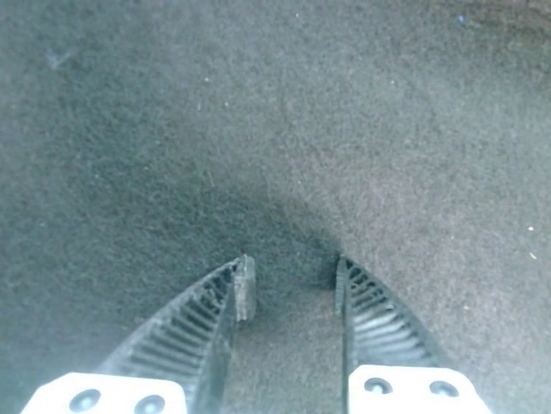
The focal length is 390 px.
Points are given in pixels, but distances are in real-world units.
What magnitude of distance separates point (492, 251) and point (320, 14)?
0.328ft

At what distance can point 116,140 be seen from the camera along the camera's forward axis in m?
0.13

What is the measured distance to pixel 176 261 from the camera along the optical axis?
13.3cm

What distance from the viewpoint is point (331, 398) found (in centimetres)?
13.7

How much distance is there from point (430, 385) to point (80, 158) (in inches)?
4.87

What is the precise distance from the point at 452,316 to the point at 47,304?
14.0 cm

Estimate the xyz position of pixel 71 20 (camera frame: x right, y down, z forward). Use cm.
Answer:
(-7.1, -6.2, 12.9)

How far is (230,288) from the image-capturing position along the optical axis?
4.69 inches

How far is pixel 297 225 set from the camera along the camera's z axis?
13.3 centimetres

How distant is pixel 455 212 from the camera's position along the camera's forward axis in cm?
13.5

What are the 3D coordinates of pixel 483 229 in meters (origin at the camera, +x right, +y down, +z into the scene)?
(0.069, 0.008, 0.135)

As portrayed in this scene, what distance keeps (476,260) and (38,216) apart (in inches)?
5.95

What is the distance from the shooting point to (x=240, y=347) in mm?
135

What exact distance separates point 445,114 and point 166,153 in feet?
0.31

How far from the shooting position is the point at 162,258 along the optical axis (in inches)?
5.23

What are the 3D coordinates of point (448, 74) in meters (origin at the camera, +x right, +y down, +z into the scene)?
(0.055, -0.045, 0.132)

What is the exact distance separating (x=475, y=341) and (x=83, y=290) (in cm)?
13.7

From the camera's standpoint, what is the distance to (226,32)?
0.13 metres
